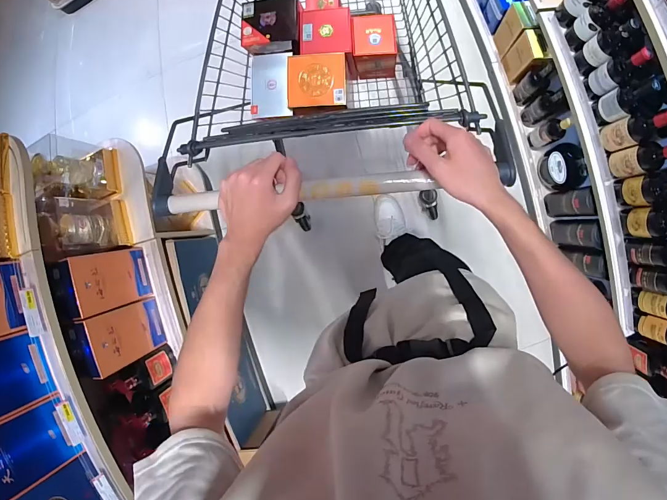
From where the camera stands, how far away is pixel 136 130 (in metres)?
1.549

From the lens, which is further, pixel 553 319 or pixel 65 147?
pixel 65 147

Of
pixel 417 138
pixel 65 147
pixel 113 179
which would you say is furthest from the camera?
pixel 113 179

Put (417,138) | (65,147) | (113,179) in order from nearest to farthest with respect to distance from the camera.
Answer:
1. (417,138)
2. (65,147)
3. (113,179)

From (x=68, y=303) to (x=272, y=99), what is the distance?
0.671 metres

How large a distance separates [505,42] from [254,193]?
115.0 centimetres

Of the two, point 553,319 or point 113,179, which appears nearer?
point 553,319

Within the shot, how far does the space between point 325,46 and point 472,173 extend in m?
0.502

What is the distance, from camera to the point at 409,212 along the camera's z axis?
1363 mm

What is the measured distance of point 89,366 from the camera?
0.715 meters

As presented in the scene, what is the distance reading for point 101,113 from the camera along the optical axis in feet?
5.011

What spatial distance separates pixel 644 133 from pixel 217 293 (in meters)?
0.925

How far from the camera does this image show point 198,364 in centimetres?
41.9

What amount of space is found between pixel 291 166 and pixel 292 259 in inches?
40.17

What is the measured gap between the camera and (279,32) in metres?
0.688

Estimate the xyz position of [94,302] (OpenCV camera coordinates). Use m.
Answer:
(-0.562, 0.139, 0.765)

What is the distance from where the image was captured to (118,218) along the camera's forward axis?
97.8cm

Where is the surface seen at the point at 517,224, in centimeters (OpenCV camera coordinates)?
(20.1, -2.5, 38.1)

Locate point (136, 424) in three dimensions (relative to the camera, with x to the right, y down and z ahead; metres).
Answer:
(-0.513, 0.467, 0.821)

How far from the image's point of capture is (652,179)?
637 mm

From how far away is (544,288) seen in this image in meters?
0.378

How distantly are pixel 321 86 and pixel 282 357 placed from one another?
1.137m
